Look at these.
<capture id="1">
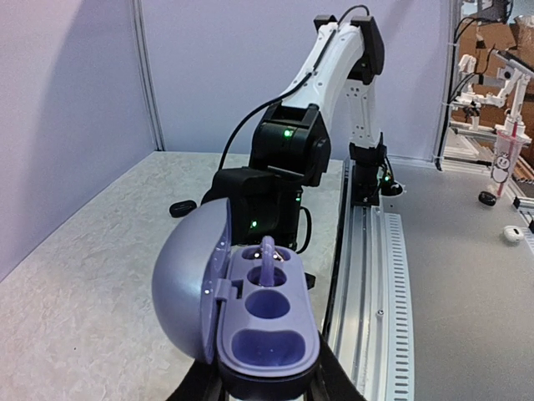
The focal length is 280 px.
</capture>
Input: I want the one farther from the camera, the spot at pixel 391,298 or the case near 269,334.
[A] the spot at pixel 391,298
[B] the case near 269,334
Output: [A]
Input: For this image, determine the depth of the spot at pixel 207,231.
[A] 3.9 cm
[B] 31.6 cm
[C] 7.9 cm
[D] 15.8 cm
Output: [C]
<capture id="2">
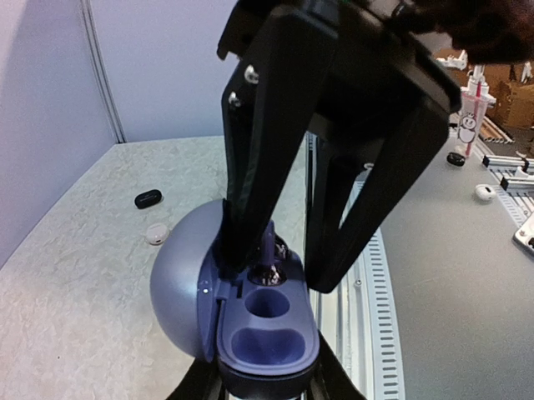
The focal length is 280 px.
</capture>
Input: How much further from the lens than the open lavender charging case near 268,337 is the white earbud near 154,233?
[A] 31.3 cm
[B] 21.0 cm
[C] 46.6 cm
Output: [C]
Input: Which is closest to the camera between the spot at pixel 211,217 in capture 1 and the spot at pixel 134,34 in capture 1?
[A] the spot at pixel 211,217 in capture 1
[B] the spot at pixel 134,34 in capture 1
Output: [A]
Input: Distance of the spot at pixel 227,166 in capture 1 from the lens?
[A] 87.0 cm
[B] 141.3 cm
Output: [A]
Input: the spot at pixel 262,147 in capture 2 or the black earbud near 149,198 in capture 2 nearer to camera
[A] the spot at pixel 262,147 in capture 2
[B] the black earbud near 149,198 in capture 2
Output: [A]
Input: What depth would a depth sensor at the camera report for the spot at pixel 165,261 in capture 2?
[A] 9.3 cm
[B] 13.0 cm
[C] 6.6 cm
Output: [C]
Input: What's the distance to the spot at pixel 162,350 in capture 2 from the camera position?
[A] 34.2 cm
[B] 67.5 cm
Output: [A]
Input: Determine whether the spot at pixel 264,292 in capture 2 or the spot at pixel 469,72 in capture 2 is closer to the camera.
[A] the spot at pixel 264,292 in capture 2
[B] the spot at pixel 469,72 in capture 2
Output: [A]
